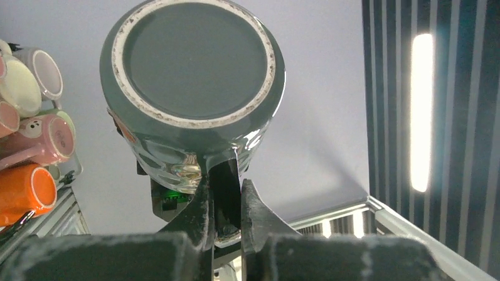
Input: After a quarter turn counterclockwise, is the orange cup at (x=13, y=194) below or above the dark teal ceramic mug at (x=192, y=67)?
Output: Below.
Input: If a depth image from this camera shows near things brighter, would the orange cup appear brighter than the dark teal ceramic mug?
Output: No.
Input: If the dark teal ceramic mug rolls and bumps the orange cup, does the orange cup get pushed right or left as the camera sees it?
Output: Left.
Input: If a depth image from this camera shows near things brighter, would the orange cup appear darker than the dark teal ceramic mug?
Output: Yes.
